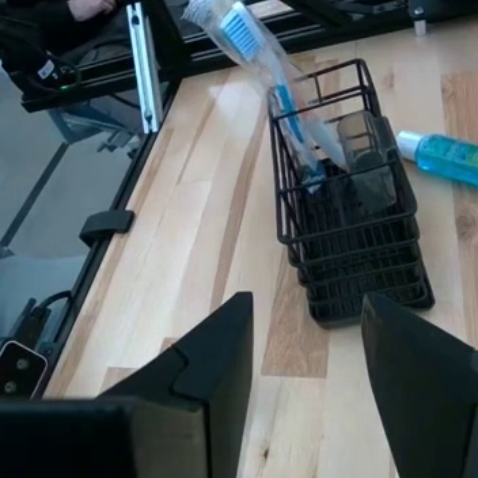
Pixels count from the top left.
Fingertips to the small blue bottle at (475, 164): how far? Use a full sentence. The Euclidean distance from the gripper fingertips to the small blue bottle at (475, 164) is 10.7 in.
